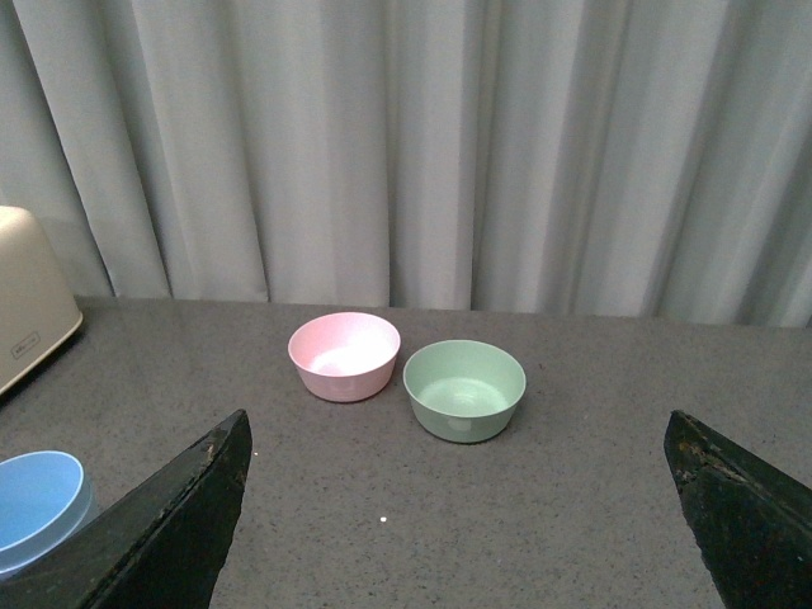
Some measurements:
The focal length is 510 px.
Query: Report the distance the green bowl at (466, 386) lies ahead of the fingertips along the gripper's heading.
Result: Around 13.9in forward.
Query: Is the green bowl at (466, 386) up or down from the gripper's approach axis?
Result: Shift down.
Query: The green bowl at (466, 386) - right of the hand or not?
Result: yes
